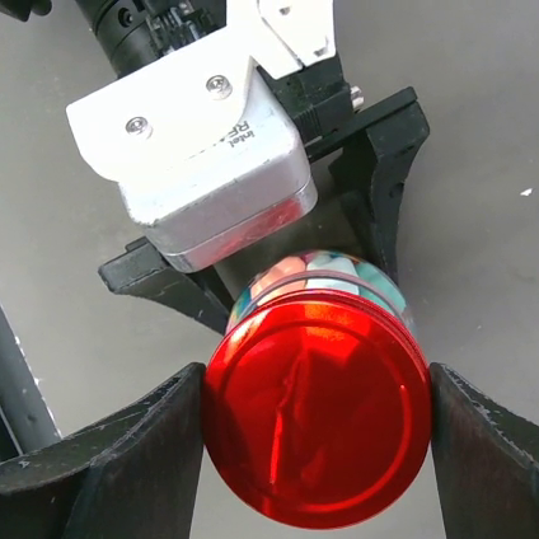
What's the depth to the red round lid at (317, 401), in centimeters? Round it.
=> That's 13 cm.
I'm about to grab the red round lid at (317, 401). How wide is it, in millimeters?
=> About 60 mm, judging by the image.
